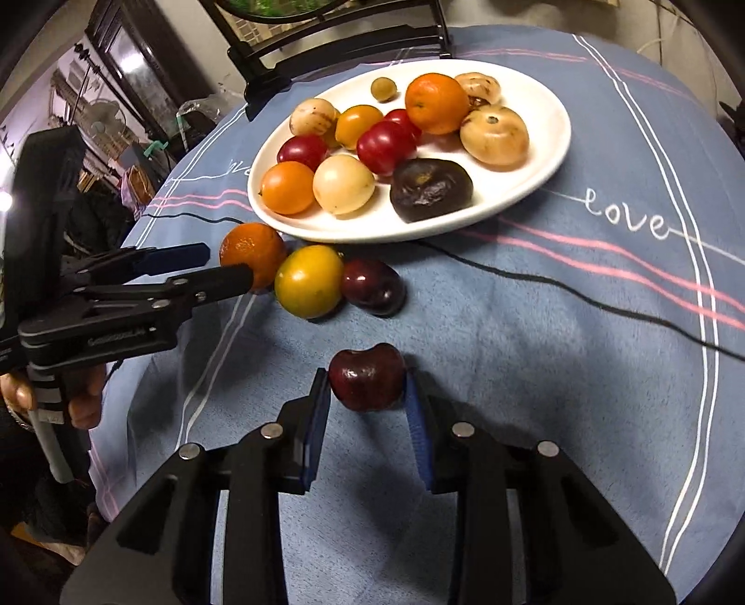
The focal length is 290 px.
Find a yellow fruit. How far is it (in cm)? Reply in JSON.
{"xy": [308, 278], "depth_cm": 14.0}
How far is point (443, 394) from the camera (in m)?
0.121
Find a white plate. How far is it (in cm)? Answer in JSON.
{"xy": [544, 137], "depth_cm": 13.8}
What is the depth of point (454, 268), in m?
0.144
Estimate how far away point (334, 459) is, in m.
0.124
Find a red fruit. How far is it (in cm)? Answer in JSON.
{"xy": [368, 379], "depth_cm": 10.8}
